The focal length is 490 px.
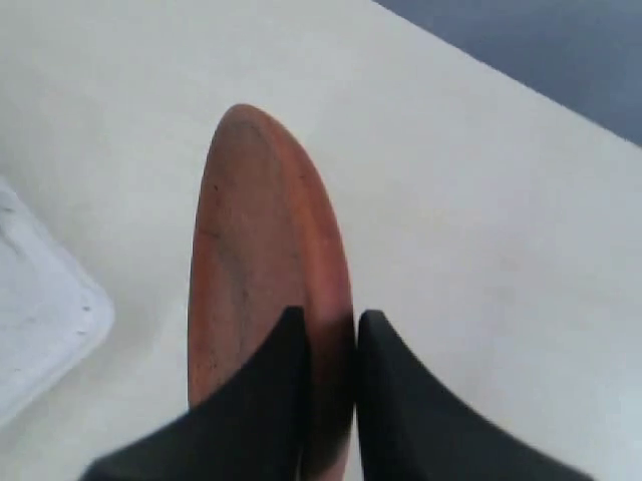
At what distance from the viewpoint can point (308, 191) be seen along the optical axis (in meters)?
0.12

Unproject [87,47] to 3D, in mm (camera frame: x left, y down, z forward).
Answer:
(170, -127, 366)

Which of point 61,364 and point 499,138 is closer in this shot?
point 61,364

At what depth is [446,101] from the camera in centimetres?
44.1

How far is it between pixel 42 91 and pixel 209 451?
364mm

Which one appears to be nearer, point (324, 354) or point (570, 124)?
point (324, 354)

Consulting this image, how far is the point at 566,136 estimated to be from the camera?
18.46 inches

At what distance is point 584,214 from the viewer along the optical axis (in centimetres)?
45.7

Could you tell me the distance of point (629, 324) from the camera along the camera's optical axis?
0.45 metres

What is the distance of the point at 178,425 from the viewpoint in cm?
6.7

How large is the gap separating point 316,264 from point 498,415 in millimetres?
353

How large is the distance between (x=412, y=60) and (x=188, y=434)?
16.70 inches

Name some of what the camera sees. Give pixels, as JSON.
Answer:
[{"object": "plate", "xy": [256, 271]}]

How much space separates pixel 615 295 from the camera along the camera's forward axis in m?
0.45

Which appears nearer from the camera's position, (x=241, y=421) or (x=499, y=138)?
(x=241, y=421)

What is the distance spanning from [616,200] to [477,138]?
5.96 inches

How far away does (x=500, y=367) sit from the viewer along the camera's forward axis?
40.5 centimetres

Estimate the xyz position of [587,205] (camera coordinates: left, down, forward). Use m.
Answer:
(-0.247, -0.014, 0.460)
